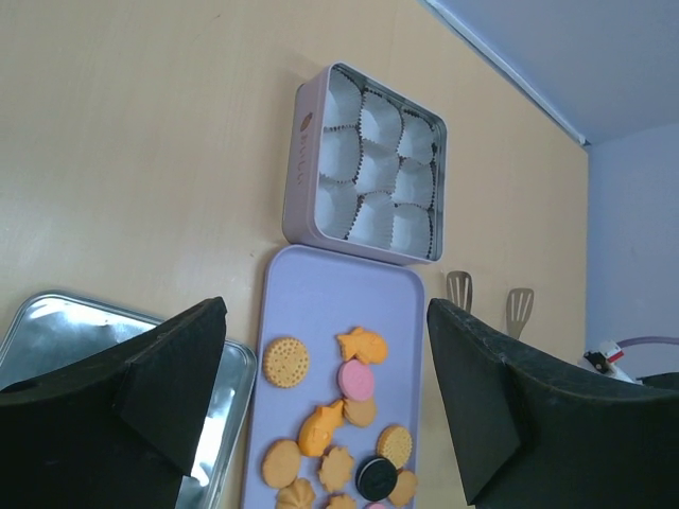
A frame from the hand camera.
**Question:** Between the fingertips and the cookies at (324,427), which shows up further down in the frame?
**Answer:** The cookies at (324,427)

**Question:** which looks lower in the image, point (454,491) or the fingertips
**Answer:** Point (454,491)

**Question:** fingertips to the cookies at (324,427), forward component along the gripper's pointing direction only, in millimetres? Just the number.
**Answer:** 49

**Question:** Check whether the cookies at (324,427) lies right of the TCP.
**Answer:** Nope

